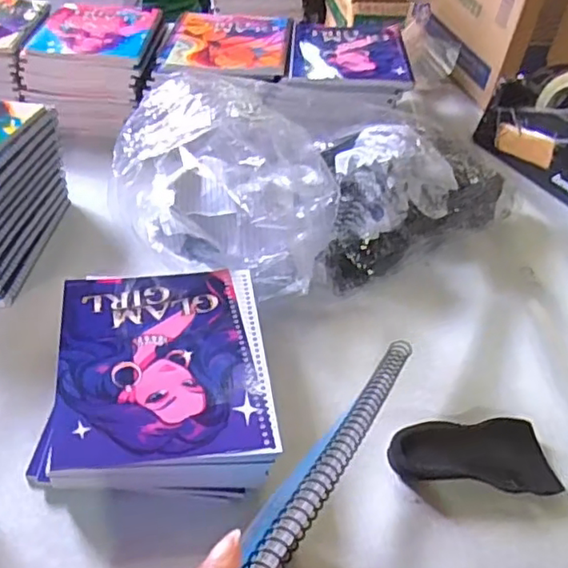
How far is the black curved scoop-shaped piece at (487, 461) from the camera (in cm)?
43.6
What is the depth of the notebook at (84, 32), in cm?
83.5
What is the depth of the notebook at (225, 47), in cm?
81.3
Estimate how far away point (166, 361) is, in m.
0.461
